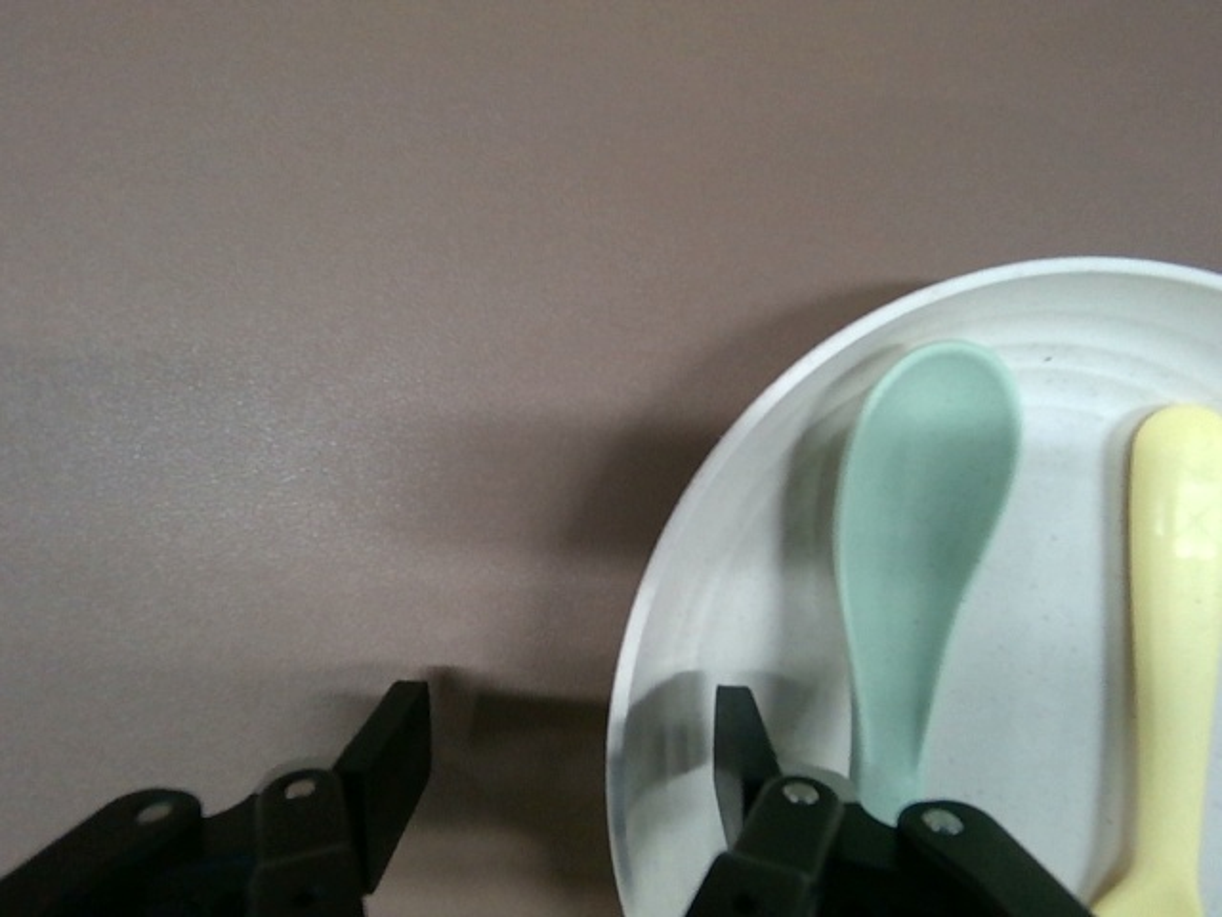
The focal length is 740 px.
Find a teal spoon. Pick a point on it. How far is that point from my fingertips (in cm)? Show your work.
Where the fingertips would meet: at (570, 746), depth: about 16.4 cm
Teal spoon: at (930, 453), depth: about 15.7 cm
Ahead = object depth - fingertip depth = 15.7 - 16.4 = -0.7 cm
Right of the fingertips: about 7.7 cm
Down from the fingertips: about -6.5 cm
Distance = sqrt(ahead^2 + right^2 + down^2) = sqrt((-0.7)^2 + 7.7^2 + (-6.5)^2) = 10.1 cm
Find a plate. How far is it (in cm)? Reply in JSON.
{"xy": [1104, 339], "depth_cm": 16.4}
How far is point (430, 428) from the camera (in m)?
0.163
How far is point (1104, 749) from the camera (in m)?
0.172
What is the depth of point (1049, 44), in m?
0.178
